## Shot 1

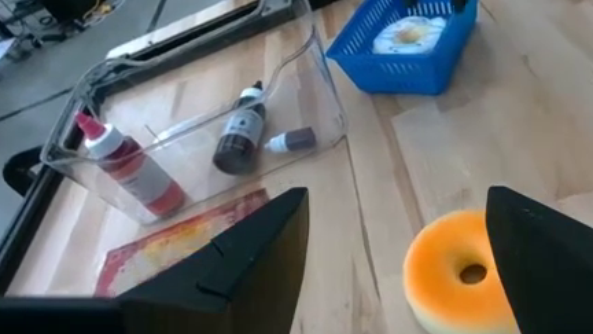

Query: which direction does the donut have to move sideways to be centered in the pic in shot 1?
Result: Left.
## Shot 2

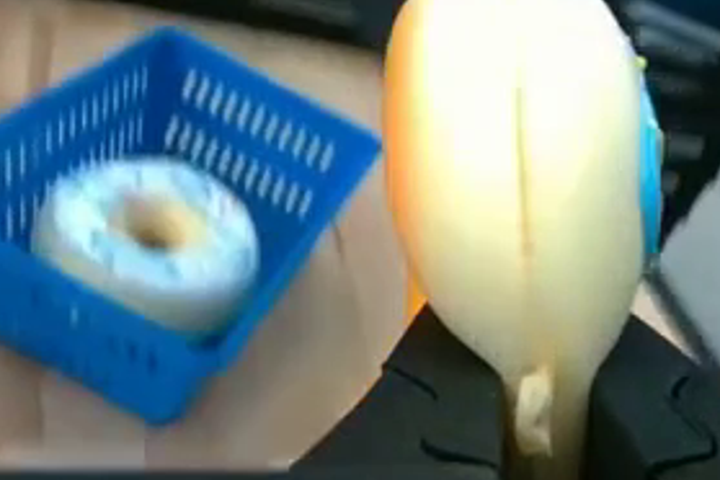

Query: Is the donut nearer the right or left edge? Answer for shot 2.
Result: Left.
